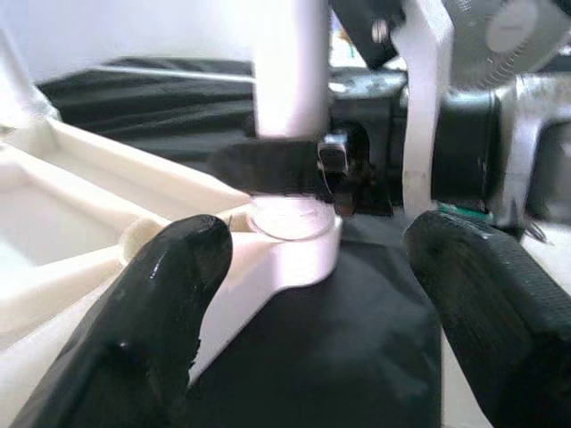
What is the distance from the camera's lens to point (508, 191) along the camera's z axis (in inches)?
4.99

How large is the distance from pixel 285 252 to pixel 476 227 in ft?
0.408

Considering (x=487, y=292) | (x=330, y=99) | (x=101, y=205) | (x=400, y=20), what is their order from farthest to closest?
1. (x=101, y=205)
2. (x=330, y=99)
3. (x=400, y=20)
4. (x=487, y=292)

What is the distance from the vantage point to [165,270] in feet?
0.223

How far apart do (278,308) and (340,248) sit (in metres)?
0.063

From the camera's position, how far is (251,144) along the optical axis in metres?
0.154

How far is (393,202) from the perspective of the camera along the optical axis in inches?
5.85

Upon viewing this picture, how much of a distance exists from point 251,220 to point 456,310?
129mm

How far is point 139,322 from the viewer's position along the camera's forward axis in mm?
59

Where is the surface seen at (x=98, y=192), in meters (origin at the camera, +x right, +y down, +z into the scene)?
(-0.119, -0.013, 0.226)

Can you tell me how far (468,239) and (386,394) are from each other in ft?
0.387

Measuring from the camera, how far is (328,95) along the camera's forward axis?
0.159m

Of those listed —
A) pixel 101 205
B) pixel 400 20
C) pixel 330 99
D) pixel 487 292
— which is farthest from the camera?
pixel 101 205

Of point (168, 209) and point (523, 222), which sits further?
point (168, 209)

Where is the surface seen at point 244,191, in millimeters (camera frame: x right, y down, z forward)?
(-21, -10, 169)

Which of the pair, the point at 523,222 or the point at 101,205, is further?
the point at 101,205

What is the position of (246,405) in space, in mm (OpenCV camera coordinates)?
(-18, 84, 157)

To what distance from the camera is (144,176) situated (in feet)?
0.868

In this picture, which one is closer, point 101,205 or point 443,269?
point 443,269

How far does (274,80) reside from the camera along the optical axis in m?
0.152

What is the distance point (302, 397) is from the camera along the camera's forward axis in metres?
0.160

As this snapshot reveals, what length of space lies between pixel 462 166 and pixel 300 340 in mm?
113

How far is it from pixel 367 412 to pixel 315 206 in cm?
9.4
